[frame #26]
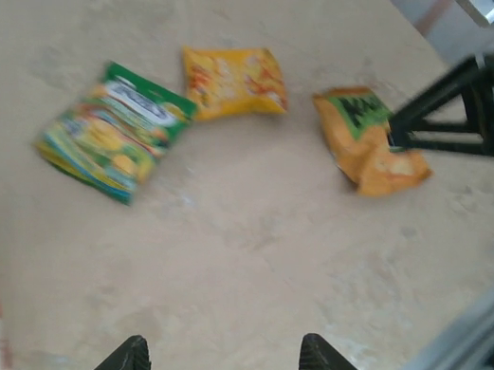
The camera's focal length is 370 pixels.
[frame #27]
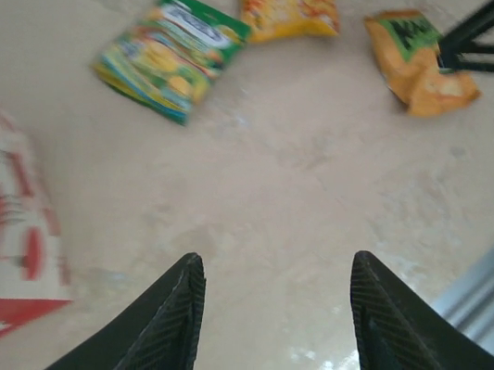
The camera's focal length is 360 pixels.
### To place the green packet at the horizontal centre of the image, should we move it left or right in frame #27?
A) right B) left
A

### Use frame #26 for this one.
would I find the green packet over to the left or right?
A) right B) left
B

